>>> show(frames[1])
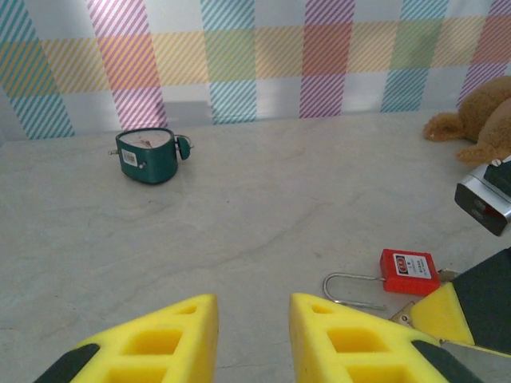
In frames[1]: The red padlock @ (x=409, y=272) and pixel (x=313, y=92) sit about 42.1 cm from each other.
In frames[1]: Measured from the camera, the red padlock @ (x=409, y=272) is 29.2 cm away.
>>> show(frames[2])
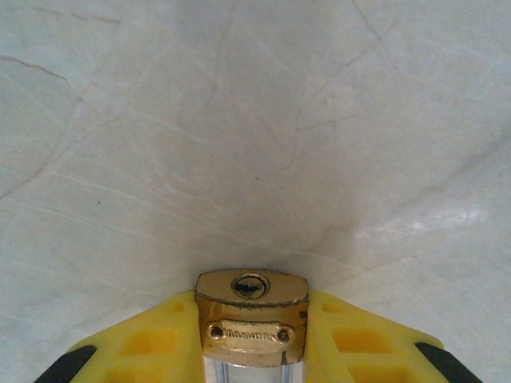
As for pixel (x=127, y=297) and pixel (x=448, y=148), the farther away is pixel (x=127, y=297).
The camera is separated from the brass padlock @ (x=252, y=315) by 7.9 cm.
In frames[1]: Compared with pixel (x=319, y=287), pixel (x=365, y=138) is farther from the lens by 24.4 cm.
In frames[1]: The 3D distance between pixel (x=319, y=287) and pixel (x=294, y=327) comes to 23.4 cm.
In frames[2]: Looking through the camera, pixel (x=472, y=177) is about 7.6 cm away.
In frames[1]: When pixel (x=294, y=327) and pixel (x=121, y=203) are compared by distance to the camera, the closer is pixel (x=294, y=327).
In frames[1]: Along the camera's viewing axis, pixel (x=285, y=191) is 43.3 cm out.
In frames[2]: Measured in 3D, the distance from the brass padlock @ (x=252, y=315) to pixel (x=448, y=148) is 6.2 cm.
